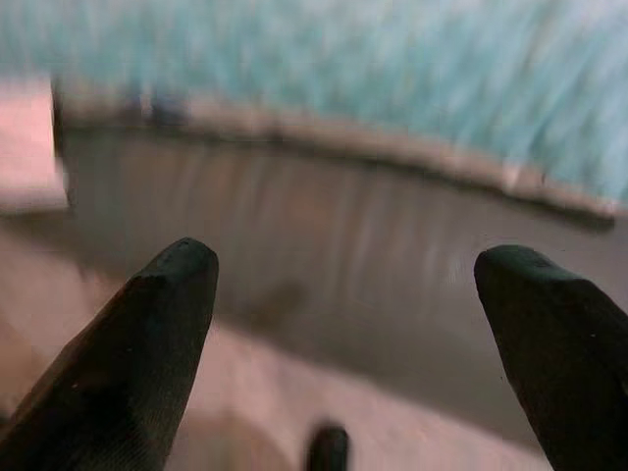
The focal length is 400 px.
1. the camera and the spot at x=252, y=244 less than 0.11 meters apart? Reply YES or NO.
NO.
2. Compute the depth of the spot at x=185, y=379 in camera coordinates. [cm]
Around 8.2 centimeters.
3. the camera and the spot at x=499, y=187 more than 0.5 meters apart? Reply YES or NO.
NO.
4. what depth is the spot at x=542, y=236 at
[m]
Around 0.234 meters.
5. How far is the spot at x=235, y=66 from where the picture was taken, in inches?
Around 8.0 inches.
